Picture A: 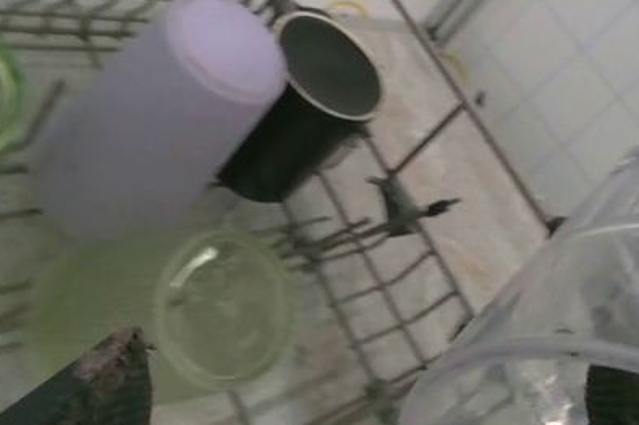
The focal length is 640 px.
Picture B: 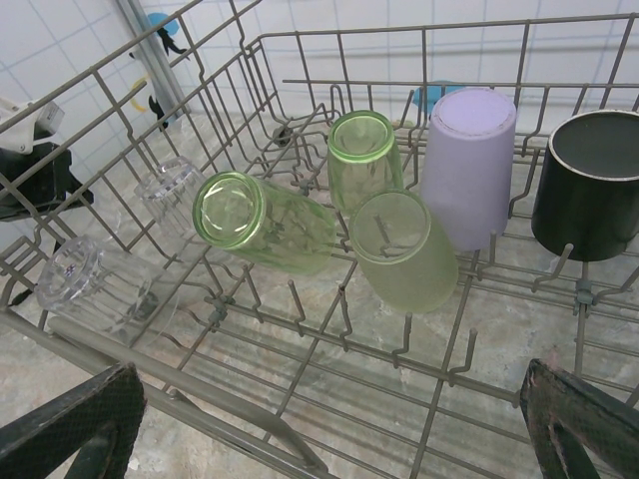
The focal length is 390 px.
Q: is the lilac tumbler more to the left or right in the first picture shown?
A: Left.
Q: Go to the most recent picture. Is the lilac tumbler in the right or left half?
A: Right.
